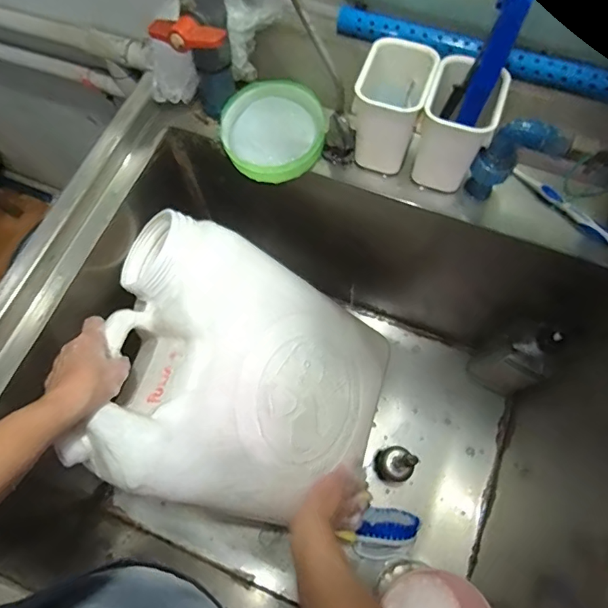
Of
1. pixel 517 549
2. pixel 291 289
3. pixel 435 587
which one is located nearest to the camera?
pixel 291 289

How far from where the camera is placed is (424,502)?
771 millimetres

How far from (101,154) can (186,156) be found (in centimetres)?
12.6

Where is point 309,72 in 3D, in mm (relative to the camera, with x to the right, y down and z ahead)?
(7, -283, 561)

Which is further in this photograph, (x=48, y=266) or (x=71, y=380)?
(x=48, y=266)

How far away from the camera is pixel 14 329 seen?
49.4 cm

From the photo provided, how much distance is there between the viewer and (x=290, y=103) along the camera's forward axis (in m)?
0.555

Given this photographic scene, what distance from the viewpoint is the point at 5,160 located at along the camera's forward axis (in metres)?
1.388

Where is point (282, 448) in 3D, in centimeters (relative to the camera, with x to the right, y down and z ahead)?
(-2.7, 18.2, 58.0)

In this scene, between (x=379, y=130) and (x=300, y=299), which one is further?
(x=300, y=299)

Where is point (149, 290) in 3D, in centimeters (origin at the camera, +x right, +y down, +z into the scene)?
(-18.2, -1.6, 53.9)

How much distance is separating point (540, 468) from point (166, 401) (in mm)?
766

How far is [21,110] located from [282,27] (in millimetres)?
1081

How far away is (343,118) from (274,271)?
0.676 feet

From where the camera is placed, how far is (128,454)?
1.523 feet

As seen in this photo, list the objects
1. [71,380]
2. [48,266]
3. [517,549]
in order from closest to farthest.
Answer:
1. [71,380]
2. [48,266]
3. [517,549]

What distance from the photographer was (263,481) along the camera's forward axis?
1.840 ft

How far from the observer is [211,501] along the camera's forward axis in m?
0.523

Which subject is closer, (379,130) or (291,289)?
(379,130)

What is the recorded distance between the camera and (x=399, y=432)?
813 mm

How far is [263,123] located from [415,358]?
513mm

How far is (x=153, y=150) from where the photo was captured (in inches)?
22.53

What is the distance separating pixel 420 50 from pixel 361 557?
0.720 meters
